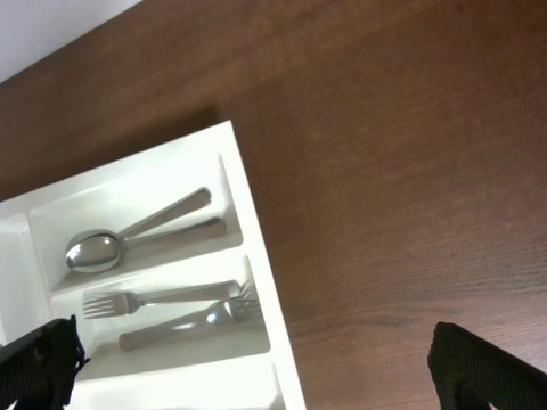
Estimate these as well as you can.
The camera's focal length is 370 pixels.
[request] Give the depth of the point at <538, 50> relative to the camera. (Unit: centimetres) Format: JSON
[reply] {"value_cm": 33.1}
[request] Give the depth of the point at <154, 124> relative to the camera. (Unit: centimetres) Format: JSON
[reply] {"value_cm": 42.0}
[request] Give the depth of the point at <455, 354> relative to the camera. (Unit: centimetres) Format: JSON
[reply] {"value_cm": 8.6}
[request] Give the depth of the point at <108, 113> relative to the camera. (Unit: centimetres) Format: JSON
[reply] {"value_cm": 43.4}
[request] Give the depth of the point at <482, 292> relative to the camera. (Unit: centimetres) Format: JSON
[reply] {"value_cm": 34.4}
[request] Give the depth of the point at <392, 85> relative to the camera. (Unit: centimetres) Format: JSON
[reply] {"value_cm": 35.9}
